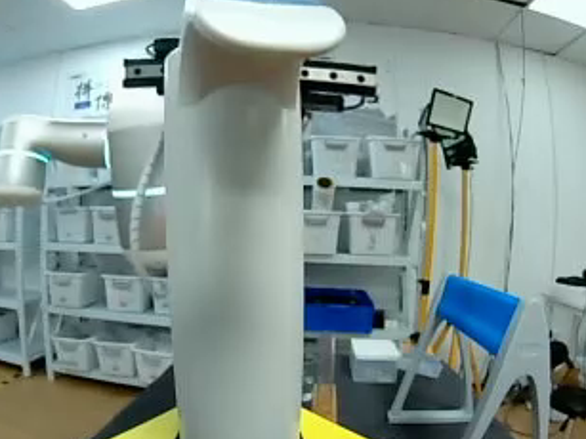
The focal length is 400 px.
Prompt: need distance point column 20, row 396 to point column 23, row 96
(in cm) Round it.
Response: Approximately 255 centimetres

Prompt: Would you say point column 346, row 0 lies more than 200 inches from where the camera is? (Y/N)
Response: N

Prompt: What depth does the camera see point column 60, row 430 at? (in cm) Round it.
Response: Approximately 164 centimetres

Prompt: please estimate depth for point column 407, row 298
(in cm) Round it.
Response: Approximately 255 centimetres

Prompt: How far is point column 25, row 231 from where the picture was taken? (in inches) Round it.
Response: Approximately 100 inches

